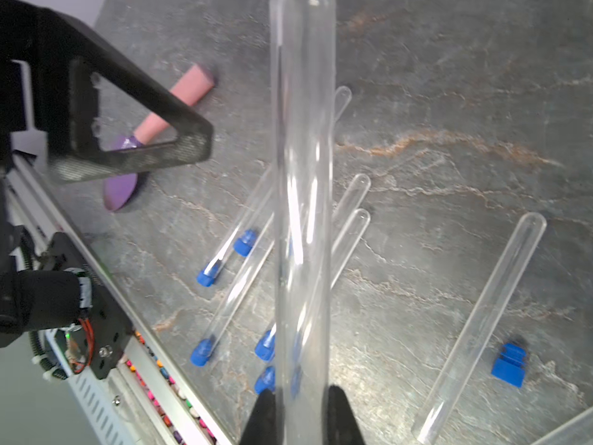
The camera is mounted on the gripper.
Operator: Let me know the depth of pixel 520,321. Report lengths in cm. Number only.
Robot: 19.6
Operator: Let me know the depth of pixel 3,425. Report lengths in cm. Number only.
Robot: 43.3
Operator: Let me know the depth of pixel 153,41. Report lengths in cm. Number only.
Robot: 40.4
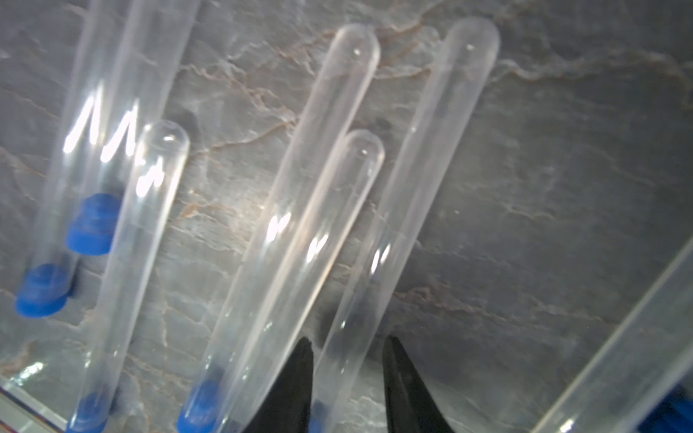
Operator: Let me know the depth of pixel 633,11. Report lengths in cm. Number only.
Robot: 6.3
Operator: Let me know the depth of pixel 399,316. Report lengths in cm. Number only.
Robot: 9.5
Operator: Let me know the depth of pixel 446,7. Report lengths in cm. Number only.
Robot: 6.9
